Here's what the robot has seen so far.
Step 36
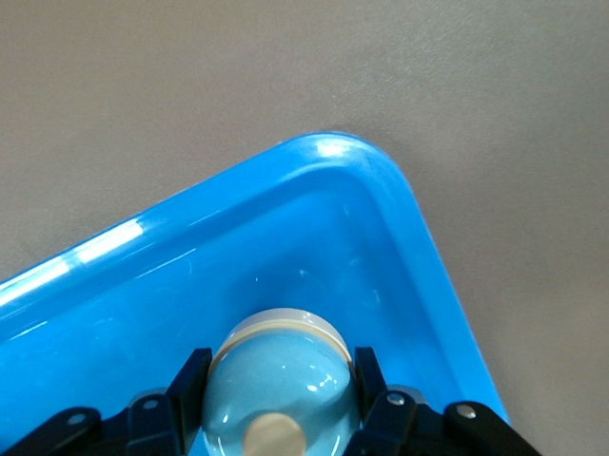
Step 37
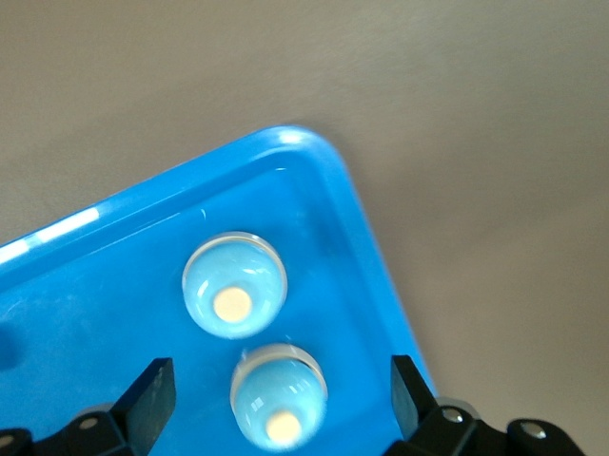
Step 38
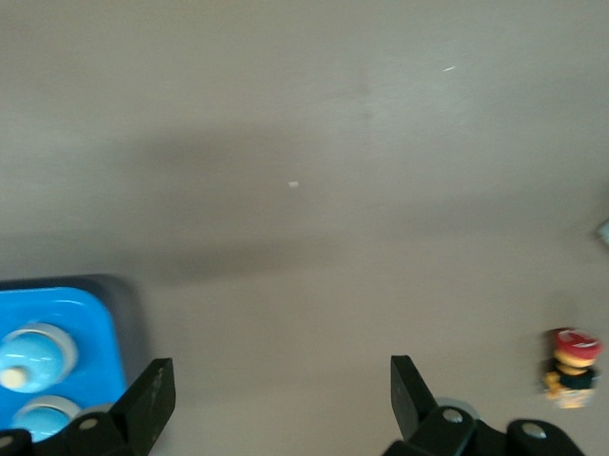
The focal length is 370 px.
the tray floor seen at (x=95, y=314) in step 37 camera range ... 230 mm
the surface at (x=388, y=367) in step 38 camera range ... 392 mm
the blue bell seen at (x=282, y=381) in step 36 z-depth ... 121 mm
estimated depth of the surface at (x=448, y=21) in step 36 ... 167 mm
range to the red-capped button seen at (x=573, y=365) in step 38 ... 367 mm
